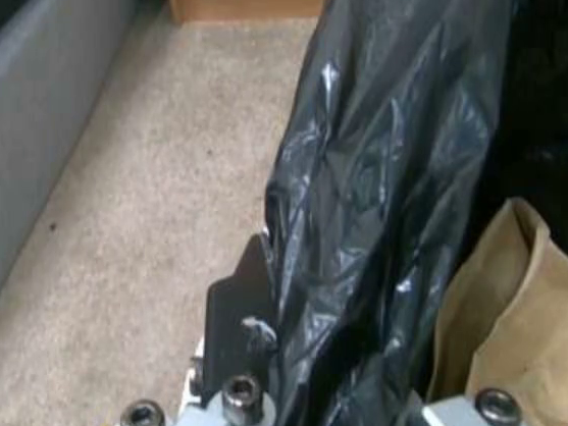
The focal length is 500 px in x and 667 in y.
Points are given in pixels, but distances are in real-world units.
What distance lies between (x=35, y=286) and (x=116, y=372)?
0.562 feet

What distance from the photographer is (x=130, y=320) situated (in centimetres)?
55.3

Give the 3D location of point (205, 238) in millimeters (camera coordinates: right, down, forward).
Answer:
(-99, 25, 618)

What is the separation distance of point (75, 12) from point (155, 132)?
180 mm

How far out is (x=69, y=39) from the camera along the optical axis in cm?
71.8

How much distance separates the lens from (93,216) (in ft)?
2.18

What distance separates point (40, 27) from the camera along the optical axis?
2.099 ft

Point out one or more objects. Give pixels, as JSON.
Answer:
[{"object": "brown paper bag", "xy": [535, 344]}]

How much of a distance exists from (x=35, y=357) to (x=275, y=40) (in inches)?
21.95

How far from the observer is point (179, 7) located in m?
0.95

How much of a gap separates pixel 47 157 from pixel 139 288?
0.23m

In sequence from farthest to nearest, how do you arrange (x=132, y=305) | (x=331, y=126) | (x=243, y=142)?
(x=243, y=142) → (x=132, y=305) → (x=331, y=126)

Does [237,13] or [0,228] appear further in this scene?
[237,13]

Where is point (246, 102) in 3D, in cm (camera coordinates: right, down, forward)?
(-6.0, -12.7, 78.1)

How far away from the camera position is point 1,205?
58.7 cm

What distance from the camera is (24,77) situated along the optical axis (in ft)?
2.02

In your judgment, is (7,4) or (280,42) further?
(280,42)

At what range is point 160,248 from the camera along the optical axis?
0.62 metres
